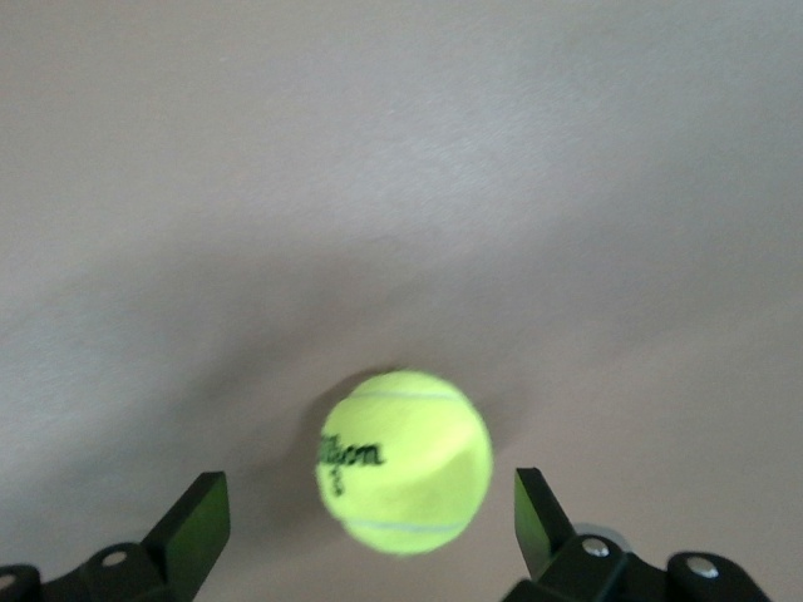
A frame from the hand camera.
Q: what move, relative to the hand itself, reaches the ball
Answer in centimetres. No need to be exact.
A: right 1 cm; up 1 cm; forward 1 cm
